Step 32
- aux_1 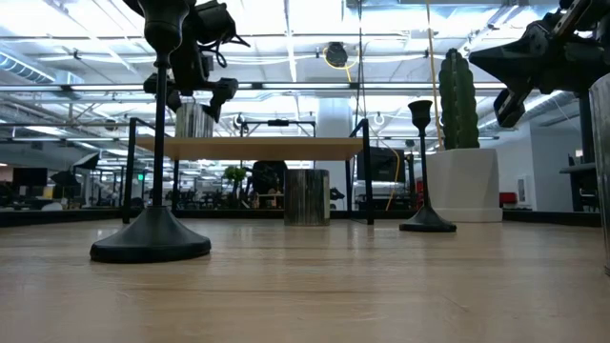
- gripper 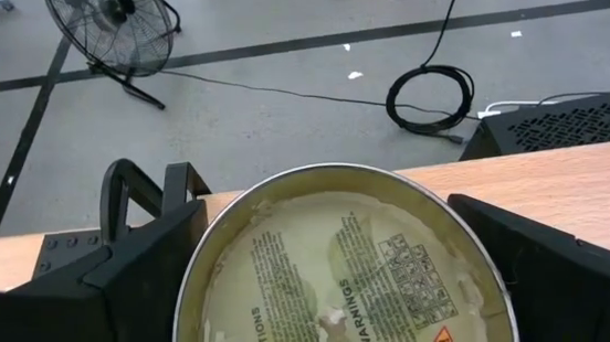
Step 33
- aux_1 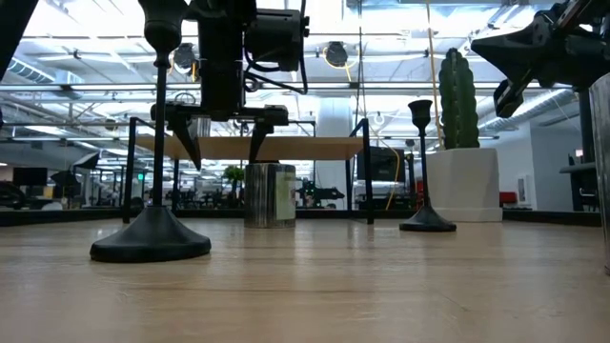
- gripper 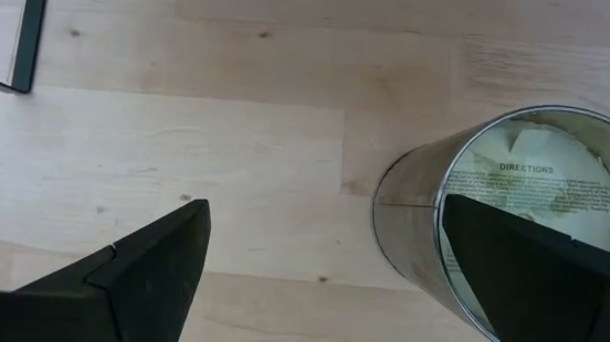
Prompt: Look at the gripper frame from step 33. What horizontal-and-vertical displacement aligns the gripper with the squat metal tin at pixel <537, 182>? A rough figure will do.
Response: About 0.08 metres to the right and 0.00 metres up.

